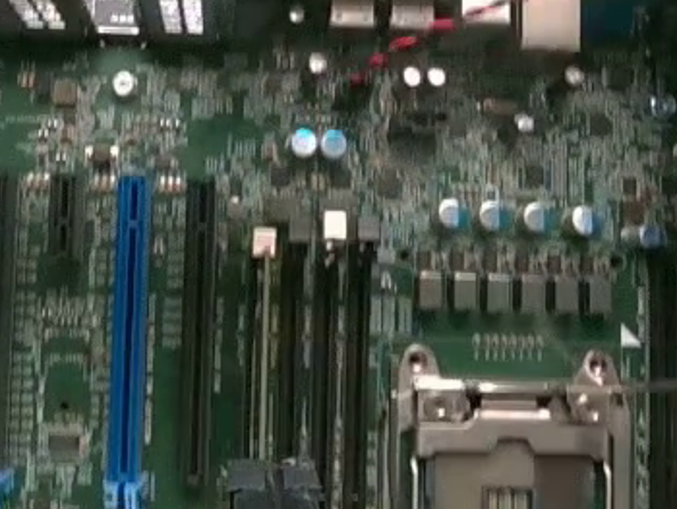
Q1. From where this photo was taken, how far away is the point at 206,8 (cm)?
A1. 20.5

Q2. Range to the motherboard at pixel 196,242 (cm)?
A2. 22.5

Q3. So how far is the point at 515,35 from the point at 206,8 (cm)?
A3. 8.8

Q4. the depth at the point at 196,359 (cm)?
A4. 22.6

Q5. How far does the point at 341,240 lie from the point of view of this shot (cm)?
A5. 22.1

